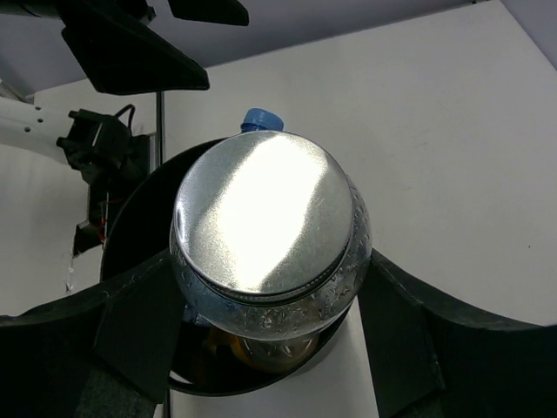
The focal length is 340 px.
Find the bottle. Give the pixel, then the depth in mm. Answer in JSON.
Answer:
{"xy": [271, 245], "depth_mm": 97}

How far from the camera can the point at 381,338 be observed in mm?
106

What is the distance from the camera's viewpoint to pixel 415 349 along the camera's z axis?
7.8 centimetres

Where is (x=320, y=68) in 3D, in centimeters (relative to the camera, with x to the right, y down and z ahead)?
(6.6, -26.7, 65.8)

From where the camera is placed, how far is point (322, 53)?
67.5 cm

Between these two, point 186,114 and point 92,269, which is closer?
point 92,269

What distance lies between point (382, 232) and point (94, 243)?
1.493ft

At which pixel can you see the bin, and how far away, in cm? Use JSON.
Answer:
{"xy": [140, 219], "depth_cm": 29.6}

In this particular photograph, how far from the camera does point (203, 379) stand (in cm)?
24.9

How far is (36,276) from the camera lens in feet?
1.764

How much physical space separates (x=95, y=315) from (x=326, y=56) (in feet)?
2.255

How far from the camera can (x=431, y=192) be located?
51.3 centimetres

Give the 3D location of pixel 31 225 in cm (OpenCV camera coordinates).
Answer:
(-43.9, 3.2, 58.2)

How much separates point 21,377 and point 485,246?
51.9cm

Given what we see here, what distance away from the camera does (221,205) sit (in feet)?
0.337

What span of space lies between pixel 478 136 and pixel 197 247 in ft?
1.879

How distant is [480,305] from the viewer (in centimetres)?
43.4

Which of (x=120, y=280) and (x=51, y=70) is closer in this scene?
(x=120, y=280)

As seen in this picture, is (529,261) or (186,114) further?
(186,114)
